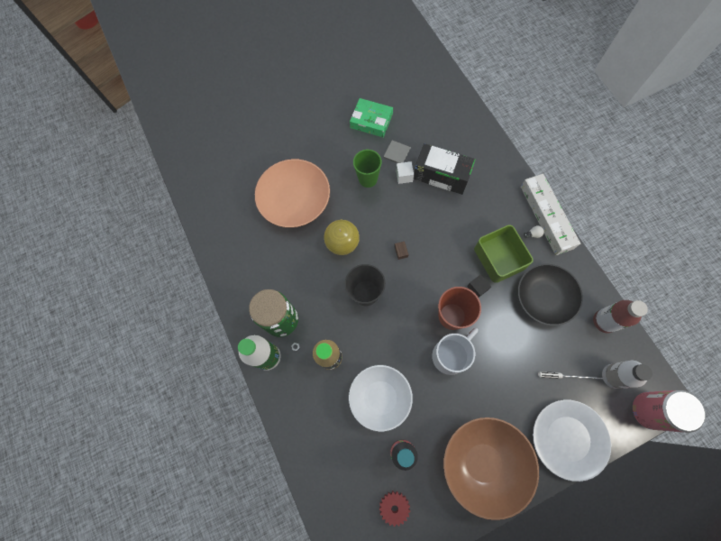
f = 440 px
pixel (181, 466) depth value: 1674 mm
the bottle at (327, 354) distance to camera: 851 mm
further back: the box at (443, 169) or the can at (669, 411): the box
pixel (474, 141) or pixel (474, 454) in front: pixel (474, 454)
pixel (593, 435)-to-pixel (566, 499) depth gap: 180 mm
